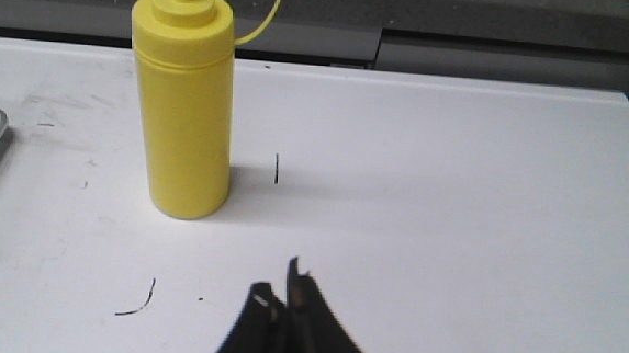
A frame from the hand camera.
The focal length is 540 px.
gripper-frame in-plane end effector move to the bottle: Left by 2.3 in and up by 1.7 in
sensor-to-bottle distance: 12.3 in
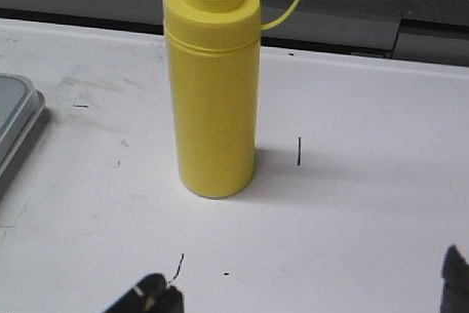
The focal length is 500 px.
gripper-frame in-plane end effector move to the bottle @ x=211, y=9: Left by 2.2 in and up by 2.1 in
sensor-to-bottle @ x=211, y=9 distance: 12.1 in
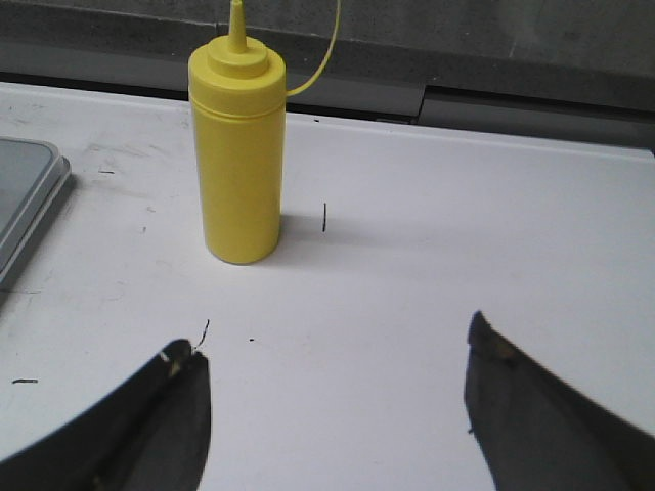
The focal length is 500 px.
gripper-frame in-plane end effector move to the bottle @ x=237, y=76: Left by 2.2 in and up by 2.1 in
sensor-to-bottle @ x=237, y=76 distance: 12.0 in
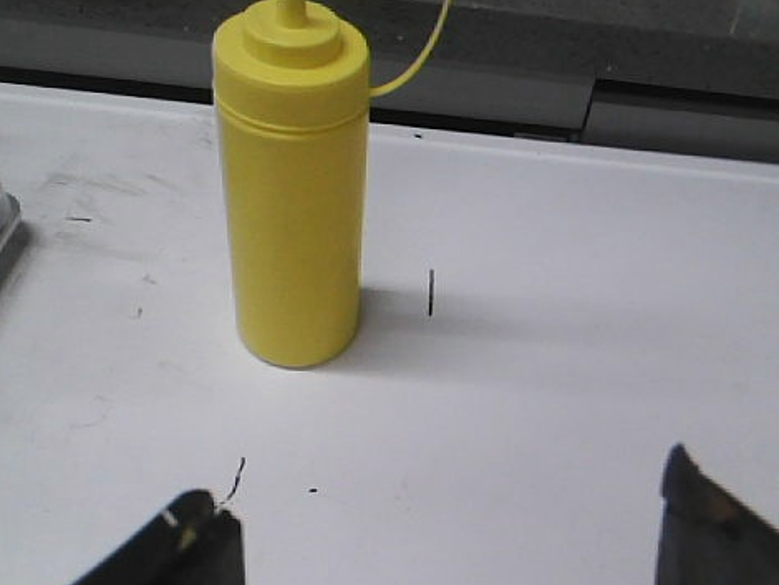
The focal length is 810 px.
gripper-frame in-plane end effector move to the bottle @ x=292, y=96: Left by 2.2 in and up by 1.6 in
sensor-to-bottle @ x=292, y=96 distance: 12.0 in
